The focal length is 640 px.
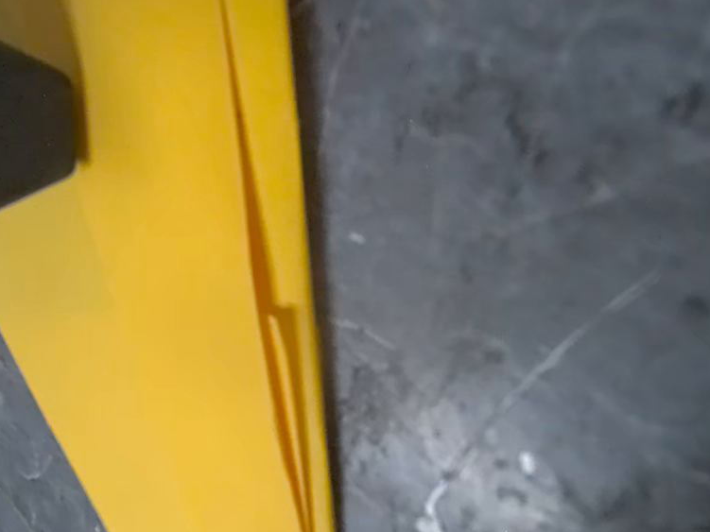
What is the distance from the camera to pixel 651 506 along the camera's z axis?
0.061m

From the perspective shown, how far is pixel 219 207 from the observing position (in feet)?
0.286

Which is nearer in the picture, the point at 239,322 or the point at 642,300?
the point at 642,300

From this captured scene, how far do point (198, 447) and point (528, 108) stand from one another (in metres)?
0.065

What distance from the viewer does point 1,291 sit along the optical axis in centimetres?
13.0

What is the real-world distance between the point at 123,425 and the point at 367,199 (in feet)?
0.201

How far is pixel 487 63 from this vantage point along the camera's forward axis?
69 mm

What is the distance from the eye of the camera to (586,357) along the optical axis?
6.4 centimetres

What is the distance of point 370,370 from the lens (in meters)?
0.079

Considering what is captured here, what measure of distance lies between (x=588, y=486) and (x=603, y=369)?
0.011 metres

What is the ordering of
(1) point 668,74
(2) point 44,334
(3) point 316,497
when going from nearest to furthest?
(1) point 668,74, (3) point 316,497, (2) point 44,334

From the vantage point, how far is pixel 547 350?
67 mm

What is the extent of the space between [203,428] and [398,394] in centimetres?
3.4

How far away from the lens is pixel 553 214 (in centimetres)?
6.6

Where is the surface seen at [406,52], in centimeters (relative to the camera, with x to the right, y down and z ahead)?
(0.5, -2.1, 7.4)

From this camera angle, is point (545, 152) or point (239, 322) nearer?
point (545, 152)

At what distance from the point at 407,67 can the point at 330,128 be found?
0.012m

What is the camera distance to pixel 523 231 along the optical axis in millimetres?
67

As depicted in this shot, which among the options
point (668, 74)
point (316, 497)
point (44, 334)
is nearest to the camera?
point (668, 74)

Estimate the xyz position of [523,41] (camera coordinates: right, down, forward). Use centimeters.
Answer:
(1.6, -2.0, 6.7)

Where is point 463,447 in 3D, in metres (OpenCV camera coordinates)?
(0.012, 0.020, 0.072)

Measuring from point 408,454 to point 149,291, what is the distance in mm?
48

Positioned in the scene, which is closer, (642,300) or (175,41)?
(642,300)
